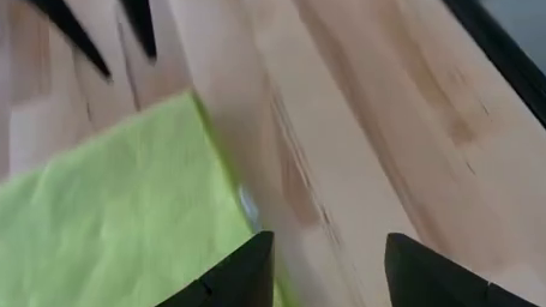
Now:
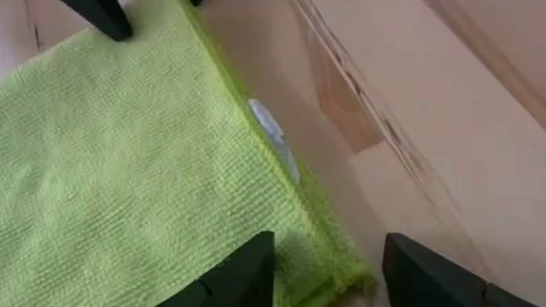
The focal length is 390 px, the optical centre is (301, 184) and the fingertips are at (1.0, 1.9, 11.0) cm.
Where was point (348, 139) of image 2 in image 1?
[299, 218]
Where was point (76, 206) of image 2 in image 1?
[125, 248]
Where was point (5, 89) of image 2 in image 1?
[71, 157]
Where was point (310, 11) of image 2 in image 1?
[284, 119]
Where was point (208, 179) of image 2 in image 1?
[211, 238]
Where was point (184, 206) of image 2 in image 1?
[198, 254]
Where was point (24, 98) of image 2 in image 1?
[87, 167]
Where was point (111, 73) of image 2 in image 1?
[146, 155]
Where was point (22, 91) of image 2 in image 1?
[86, 161]
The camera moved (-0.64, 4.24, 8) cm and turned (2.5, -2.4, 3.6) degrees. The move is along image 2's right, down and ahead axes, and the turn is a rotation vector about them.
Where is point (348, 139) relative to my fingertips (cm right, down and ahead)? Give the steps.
Match in image 1: (299, 218)
Lens distortion: small
With the camera's turn undone = (299, 218) rotated by (-2.5, 2.4, -3.6) degrees = (318, 235)
Shift in y = 235 - 139 = 96 px
Pixels from centre = 235 - 184 = 51 px
Depth = (focal length * move down - pixels from centre * move ahead) / shift = (390 * 4.24 - 51 * 8) / 96 = (1653.6 - 408) / 96 = 1245.6 / 96 = 13.0 cm
Right of the camera = (x - centre x) * depth / focal length = (348 - 301) * 13.0 / 390 = 1.6 cm
Down from the camera = (y - centre y) * depth / focal length = (139 - 184) * 13.0 / 390 = -1.5 cm
From the fingertips = (right, down, depth) - fingertips = (1.6, -1.5, 13.0) - (1.0, 1.9, 11.0) = (0.6, -3.4, 2.0) cm
If I closed now, would that point be between the fingertips? no
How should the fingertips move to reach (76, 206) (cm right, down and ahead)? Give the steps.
Match in image 1: (125, 248)
Lens distortion: small
With the camera's turn undone = (125, 248) rotated by (-2.5, 2.4, -3.6) degrees = (148, 275)
Shift in x = 148 - 76 = 72 px
Pixels from centre = 148 - 301 = -153 px
Depth = (focal length * move right - pixels from centre * move ahead) / shift = (390 * (-0.64) - (-153) * 8) / 72 = (-249.6 - (-1224)) / 72 = 974.4 / 72 = 13.5 cm
Right of the camera = (x - centre x) * depth / focal length = (76 - 301) * 13.5 / 390 = -7.8 cm
Down from the camera = (y - centre y) * depth / focal length = (206 - 184) * 13.5 / 390 = 0.8 cm
From the fingertips = (right, down, depth) - fingertips = (-7.8, 0.8, 13.5) - (1.0, 1.9, 11.0) = (-8.8, -1.1, 2.5) cm
If I closed now, would that point be between the fingertips? no
